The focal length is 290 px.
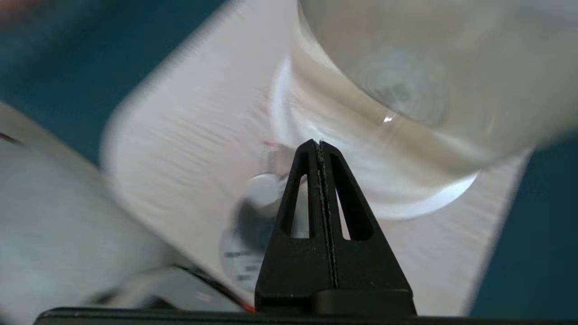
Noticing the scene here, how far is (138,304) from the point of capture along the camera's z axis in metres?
0.872

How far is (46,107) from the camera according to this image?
0.827 m

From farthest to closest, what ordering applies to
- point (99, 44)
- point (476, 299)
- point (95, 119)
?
point (99, 44) > point (95, 119) > point (476, 299)

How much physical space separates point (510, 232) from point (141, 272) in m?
1.189

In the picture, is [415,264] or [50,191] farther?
[50,191]

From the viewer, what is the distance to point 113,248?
1168mm

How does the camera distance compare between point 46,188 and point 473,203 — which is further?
point 46,188

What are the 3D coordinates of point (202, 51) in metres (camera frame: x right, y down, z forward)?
(-0.171, -0.222, 0.588)

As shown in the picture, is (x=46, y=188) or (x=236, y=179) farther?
(x=46, y=188)

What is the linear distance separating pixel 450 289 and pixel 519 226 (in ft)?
0.564

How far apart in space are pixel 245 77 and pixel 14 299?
1268 mm

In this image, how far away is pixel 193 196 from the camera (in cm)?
48.7

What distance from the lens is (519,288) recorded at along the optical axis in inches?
18.23

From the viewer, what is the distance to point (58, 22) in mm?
885

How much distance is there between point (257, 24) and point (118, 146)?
0.367 m

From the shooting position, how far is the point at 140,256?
116.1 cm

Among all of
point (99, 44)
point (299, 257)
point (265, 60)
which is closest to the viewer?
point (299, 257)

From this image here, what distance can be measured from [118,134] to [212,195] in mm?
201

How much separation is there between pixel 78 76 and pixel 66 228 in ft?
2.199

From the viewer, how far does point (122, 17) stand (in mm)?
967

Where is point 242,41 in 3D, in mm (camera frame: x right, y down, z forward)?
(-93, -249, 603)

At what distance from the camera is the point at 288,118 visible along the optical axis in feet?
0.824

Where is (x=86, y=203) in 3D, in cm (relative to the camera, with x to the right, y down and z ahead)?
(-84.0, 17.1, 122.6)
